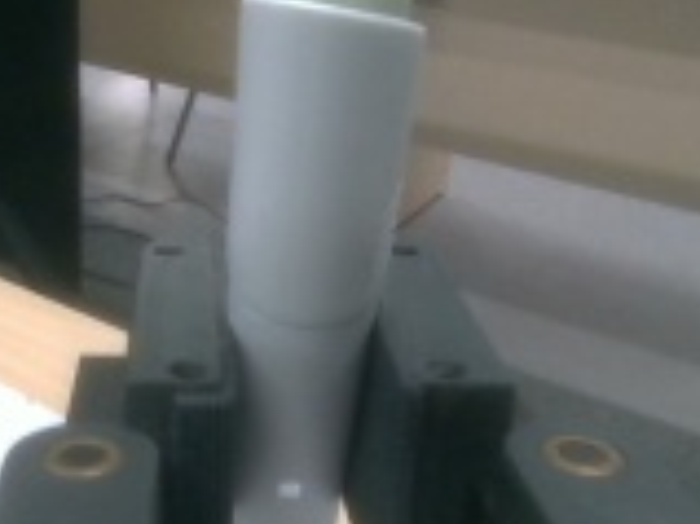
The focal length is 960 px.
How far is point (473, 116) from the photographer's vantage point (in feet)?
5.229

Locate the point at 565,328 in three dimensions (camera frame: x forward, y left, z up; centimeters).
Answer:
(182.4, -38.0, -11.8)

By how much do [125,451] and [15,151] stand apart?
1.423m

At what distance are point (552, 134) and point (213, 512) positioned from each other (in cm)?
152.7

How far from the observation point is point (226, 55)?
176.8cm

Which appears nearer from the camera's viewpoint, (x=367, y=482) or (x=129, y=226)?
(x=367, y=482)

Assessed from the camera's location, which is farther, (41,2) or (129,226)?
(129,226)

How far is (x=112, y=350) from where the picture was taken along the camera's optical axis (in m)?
0.514

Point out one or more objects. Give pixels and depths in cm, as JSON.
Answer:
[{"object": "white marker", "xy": [327, 182], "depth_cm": 7.7}]

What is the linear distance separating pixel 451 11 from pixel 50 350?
115.4 cm

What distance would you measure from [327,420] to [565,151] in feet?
4.979

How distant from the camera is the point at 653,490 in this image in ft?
0.234

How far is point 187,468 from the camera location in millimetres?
76

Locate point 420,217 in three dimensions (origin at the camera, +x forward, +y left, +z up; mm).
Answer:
(2182, -147, 99)

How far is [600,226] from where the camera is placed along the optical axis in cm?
222.0

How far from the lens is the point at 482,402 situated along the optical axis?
0.077m

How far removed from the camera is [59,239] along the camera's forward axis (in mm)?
1449

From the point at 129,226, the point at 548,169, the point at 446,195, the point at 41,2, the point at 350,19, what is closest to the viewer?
the point at 350,19
